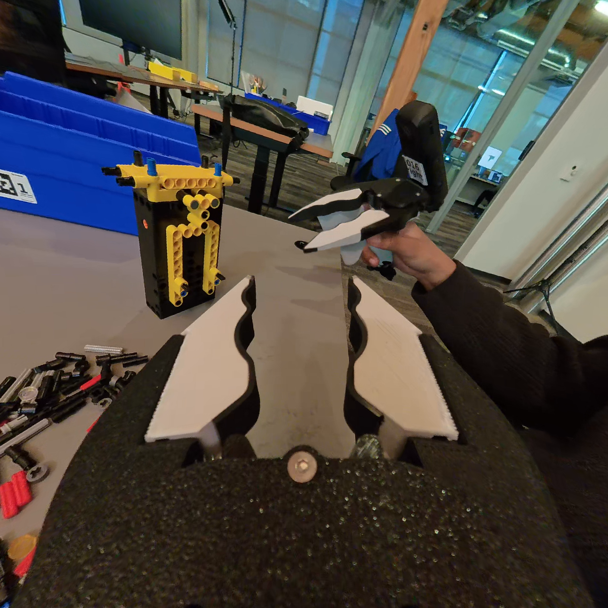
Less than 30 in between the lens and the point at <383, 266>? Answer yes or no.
Yes
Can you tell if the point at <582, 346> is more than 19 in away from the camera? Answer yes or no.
No
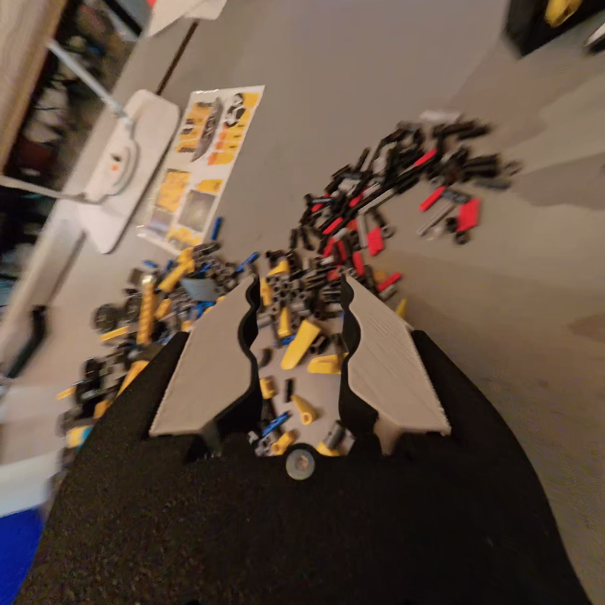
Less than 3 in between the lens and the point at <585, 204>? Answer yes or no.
No
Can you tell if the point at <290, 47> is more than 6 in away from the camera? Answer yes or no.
Yes
